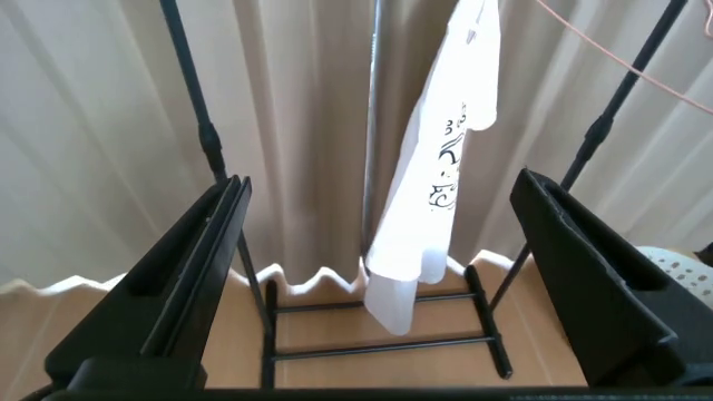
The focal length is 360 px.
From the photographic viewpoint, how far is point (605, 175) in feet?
3.653

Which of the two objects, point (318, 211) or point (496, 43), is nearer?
point (496, 43)

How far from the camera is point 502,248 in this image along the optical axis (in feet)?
4.661

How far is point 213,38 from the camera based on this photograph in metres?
0.688

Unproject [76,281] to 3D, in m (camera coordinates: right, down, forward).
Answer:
(-1.022, 0.295, 1.323)

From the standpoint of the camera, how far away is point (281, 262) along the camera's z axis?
1285mm

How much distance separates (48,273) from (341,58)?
1.296 m

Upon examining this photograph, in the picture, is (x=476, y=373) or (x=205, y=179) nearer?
(x=205, y=179)

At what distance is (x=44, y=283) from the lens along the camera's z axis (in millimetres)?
1318

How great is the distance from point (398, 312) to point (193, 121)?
634 mm

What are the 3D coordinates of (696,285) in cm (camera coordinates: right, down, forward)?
(104.5, 25.9, 110.3)

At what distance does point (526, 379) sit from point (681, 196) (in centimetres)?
81.7

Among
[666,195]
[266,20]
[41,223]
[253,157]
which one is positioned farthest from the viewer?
[666,195]

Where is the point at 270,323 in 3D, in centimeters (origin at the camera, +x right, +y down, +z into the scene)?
(-27.3, 39.7, 117.8)

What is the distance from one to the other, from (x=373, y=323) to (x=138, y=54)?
1050 mm

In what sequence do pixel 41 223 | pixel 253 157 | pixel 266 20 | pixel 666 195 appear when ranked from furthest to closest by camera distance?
pixel 666 195 > pixel 41 223 > pixel 253 157 > pixel 266 20

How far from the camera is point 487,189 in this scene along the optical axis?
1116 millimetres

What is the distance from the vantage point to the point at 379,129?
0.877 meters

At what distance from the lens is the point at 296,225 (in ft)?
3.586

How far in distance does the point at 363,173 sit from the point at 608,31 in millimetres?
633

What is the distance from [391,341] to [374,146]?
704 mm

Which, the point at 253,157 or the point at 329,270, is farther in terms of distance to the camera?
the point at 329,270

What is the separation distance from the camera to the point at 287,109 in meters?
0.803
